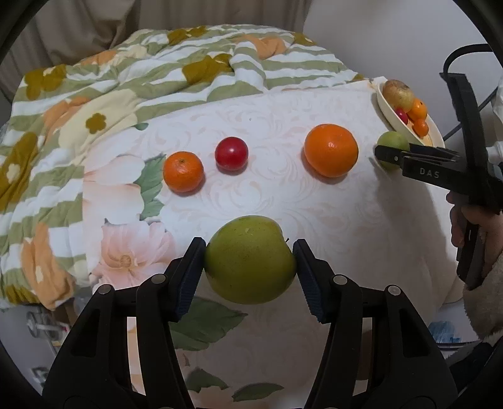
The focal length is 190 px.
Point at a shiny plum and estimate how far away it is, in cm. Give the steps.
Position in the image: (231, 153)
Endpoints: (230, 170), (232, 136)
Size in the image = √((232 − 230)² + (170 − 136)²) = 34 px
Real size ≈ 3.1 cm
Depth = focal length × real size / size in the image = 190 × 3.1 / 34 = 17.3 cm
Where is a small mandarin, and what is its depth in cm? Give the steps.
Position in the image: (183, 171)
Endpoints: (179, 151), (187, 194)
Size in the image = √((187 − 179)² + (194 − 151)²) = 44 px
Real size ≈ 3.7 cm
Depth = focal length × real size / size in the image = 190 × 3.7 / 44 = 16.0 cm
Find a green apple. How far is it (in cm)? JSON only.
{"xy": [250, 260], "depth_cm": 9.5}
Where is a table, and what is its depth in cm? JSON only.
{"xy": [283, 204], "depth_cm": 17.6}
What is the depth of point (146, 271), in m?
0.133
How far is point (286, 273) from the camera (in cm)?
9.7
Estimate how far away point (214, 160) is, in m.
0.187
